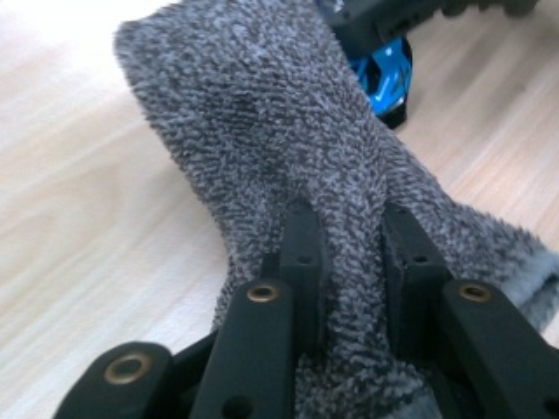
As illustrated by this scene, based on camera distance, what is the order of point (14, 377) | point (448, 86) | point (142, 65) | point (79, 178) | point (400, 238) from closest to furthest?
point (400, 238) → point (142, 65) → point (14, 377) → point (79, 178) → point (448, 86)

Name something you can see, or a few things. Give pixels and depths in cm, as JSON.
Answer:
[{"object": "grey terry sock", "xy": [289, 131], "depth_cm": 8.5}]

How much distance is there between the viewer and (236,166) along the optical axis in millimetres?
91

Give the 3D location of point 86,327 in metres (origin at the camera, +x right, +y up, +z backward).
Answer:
(-0.067, -0.041, -0.138)

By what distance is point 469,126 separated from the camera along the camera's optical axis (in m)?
0.175

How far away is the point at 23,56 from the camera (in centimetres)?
19.1

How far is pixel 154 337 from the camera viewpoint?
136 millimetres

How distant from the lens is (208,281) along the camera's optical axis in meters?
0.144

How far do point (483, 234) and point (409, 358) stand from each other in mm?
34

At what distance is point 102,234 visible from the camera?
15.2cm

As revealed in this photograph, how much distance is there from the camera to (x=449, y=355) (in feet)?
0.213

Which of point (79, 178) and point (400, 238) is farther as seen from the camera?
point (79, 178)

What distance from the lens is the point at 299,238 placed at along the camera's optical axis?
0.076 m

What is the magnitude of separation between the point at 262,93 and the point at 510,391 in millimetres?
72

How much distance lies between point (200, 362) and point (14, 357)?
10.3cm

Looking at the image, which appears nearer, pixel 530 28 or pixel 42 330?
pixel 42 330

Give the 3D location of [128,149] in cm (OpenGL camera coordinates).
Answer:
(-6.5, 2.6, -16.9)

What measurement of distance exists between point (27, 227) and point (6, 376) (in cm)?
5.3
